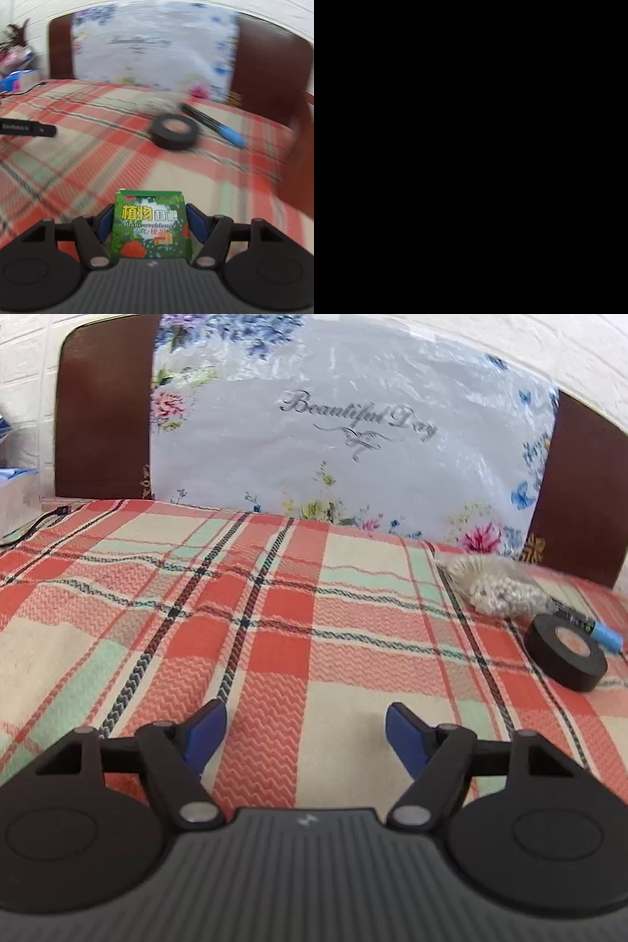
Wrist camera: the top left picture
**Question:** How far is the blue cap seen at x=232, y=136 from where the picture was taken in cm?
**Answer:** Roughly 25.9 centimetres.

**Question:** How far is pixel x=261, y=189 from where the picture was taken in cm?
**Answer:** Roughly 18.9 centimetres.

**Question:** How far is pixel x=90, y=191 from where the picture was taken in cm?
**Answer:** Roughly 16.9 centimetres.

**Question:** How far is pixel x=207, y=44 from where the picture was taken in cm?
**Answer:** Roughly 34.1 centimetres.

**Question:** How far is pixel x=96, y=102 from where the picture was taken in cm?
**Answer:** Roughly 34.3 centimetres.

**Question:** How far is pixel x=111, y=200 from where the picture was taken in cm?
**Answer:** Roughly 16.3 centimetres.

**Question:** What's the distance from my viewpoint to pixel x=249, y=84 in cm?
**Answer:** 35.4 centimetres from the camera.

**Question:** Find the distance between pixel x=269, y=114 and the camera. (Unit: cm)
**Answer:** The camera is 36.7 centimetres from pixel x=269, y=114.

